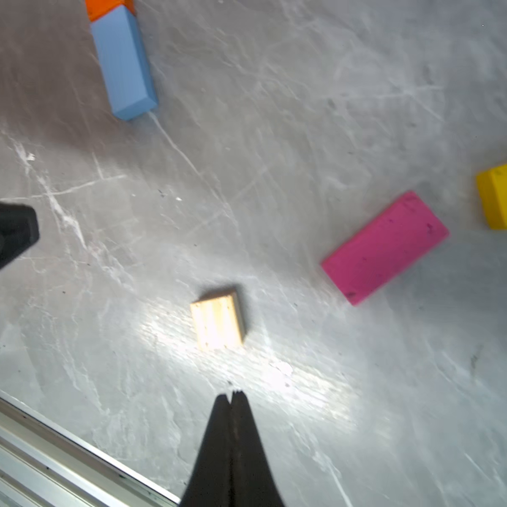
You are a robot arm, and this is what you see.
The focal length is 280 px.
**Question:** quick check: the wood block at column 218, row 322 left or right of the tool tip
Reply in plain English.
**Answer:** Left!

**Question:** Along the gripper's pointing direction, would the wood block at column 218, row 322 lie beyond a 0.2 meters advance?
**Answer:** No

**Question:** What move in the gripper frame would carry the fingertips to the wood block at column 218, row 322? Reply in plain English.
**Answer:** Move 0.010 meters left, 0.034 meters down and 0.081 meters forward.

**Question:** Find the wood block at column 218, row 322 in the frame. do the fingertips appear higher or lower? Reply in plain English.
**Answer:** The fingertips are lower in the frame.

